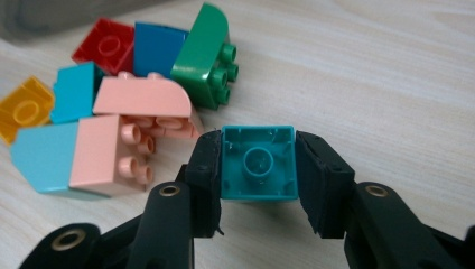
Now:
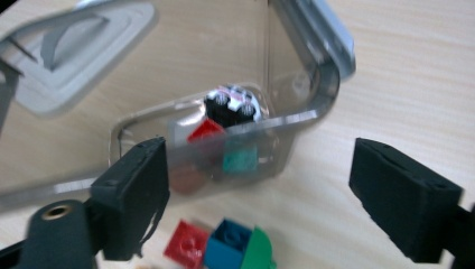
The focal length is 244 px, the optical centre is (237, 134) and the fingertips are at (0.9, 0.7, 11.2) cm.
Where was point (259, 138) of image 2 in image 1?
out of view
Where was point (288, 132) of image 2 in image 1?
out of view
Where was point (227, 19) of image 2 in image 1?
out of view
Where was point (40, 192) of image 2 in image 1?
out of view
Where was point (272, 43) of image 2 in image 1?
out of view
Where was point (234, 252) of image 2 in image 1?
[177, 32]
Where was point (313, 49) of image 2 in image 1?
out of view
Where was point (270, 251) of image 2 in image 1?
[225, 28]
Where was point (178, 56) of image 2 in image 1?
out of view
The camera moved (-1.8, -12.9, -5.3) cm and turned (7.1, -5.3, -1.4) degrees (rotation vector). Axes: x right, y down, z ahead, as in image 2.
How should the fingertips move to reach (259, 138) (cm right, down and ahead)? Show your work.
Match in image 1: out of view, so can't triangulate
Estimated depth ~ 12.2 cm
Right of the camera = (x - centre x) * depth / focal length = (259 - 237) * 12.2 / 244 = 1.1 cm
Down from the camera = (y - centre y) * depth / focal length = (138 - 134) * 12.2 / 244 = 0.2 cm
From the fingertips = (right, down, depth) - fingertips = (1.1, 0.2, 12.2) - (0.9, 0.7, 11.2) = (0.2, -0.5, 1.0) cm
Between the fingers? maybe
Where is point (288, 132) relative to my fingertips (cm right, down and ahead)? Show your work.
Match in image 1: out of view, so can't triangulate
Estimated depth ~ 12.3 cm
Right of the camera = (x - centre x) * depth / focal length = (288 - 237) * 12.3 / 244 = 2.6 cm
Down from the camera = (y - centre y) * depth / focal length = (132 - 134) * 12.3 / 244 = -0.1 cm
From the fingertips = (right, down, depth) - fingertips = (2.6, -0.1, 12.3) - (0.9, 0.7, 11.2) = (1.7, -0.8, 1.1) cm
Between the fingers? maybe
